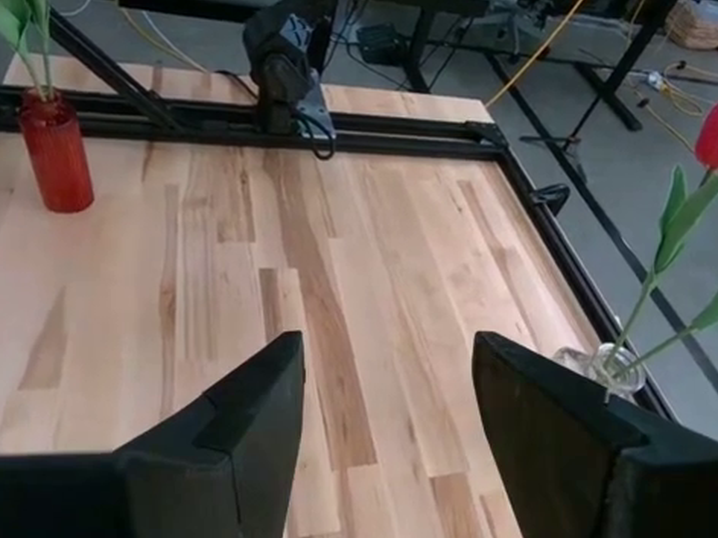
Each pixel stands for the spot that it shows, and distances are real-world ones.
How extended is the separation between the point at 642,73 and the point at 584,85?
0.627m

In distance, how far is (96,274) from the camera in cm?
50.2

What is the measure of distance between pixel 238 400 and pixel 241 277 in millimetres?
487

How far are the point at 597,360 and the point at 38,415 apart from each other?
1.557ft

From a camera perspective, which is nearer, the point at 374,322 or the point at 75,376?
the point at 75,376

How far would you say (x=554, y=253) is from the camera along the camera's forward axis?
2.274ft

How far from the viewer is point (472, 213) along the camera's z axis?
28.08 inches

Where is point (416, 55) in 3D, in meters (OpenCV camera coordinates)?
(0.325, -1.218, 2.809)

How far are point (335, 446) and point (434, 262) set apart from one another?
276 mm

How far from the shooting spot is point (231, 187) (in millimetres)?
631

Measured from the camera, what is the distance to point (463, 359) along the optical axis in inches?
21.40

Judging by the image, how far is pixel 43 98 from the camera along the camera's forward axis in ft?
1.504

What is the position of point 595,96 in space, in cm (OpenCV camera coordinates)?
(156.9, -114.5, 326.9)

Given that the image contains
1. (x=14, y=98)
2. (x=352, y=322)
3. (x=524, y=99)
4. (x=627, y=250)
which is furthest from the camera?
(x=524, y=99)

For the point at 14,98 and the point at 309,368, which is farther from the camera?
the point at 14,98

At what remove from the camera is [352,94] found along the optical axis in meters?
0.842

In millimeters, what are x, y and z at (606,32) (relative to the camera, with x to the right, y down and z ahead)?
(1896, -1815, 3774)

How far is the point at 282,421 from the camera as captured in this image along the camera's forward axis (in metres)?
0.079

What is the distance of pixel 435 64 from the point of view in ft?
9.945

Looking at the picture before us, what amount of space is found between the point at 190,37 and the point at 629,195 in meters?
2.397

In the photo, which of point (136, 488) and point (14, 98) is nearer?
point (136, 488)

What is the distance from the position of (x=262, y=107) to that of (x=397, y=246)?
10.49 inches

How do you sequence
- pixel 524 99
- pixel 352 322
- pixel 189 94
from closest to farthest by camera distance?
pixel 352 322, pixel 189 94, pixel 524 99
